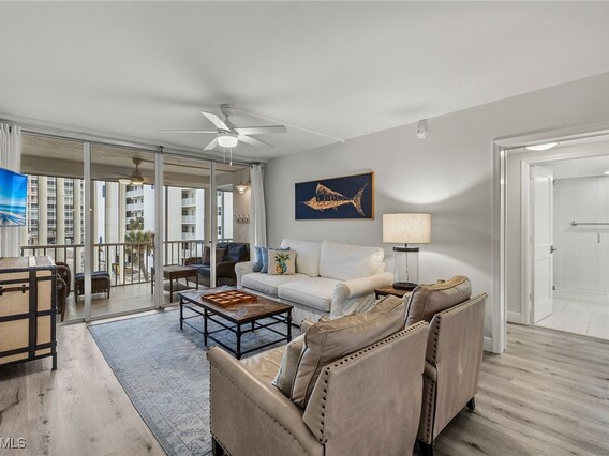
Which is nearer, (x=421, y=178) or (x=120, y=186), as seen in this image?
(x=421, y=178)

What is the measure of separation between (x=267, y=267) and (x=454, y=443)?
3.11 metres

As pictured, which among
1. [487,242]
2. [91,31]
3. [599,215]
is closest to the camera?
[91,31]

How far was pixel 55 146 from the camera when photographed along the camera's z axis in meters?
3.96

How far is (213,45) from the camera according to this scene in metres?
2.09

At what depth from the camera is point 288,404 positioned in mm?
1236

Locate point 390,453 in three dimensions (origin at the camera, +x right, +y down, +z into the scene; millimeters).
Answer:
(385, 1011, 1416)

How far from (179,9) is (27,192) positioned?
3.14 metres

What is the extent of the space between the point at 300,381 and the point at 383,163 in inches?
133

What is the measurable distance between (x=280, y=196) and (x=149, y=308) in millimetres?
2793

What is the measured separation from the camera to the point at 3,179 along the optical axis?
290cm

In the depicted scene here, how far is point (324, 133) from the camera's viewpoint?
13.9 feet

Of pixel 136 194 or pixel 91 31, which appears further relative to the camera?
pixel 136 194

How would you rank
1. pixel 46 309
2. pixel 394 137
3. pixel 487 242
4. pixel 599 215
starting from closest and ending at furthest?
1. pixel 46 309
2. pixel 487 242
3. pixel 394 137
4. pixel 599 215

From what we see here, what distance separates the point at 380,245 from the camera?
421cm

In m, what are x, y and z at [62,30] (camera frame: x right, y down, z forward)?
(-1.51, -1.23, 1.91)

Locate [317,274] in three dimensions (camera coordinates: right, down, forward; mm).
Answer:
(185, 663, 4457)

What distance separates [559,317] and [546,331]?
2.45ft

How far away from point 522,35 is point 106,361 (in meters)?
4.13

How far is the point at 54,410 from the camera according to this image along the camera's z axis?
2081 mm

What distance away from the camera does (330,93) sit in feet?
9.58

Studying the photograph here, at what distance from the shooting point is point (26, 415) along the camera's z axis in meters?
2.02

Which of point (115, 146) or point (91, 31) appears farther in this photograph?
point (115, 146)
